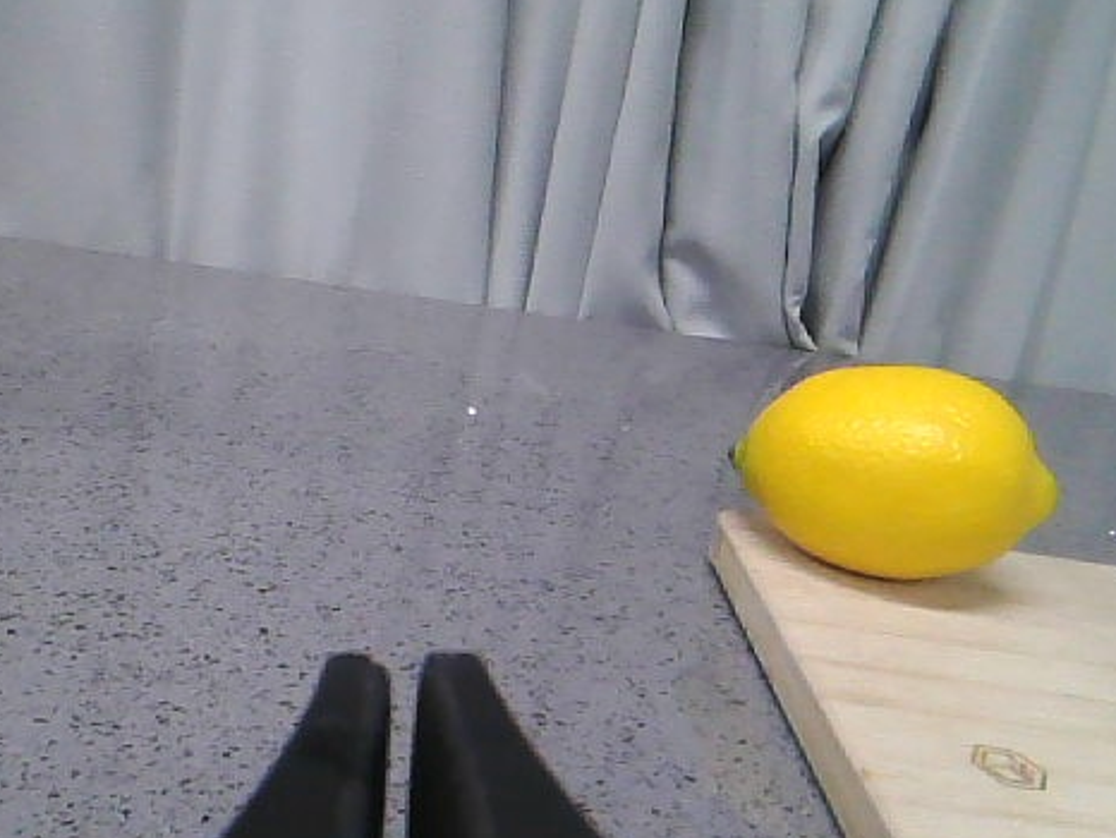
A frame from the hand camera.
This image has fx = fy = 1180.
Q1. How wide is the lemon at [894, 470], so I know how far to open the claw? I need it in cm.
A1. 7.6 cm

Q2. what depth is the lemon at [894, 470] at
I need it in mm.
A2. 343 mm

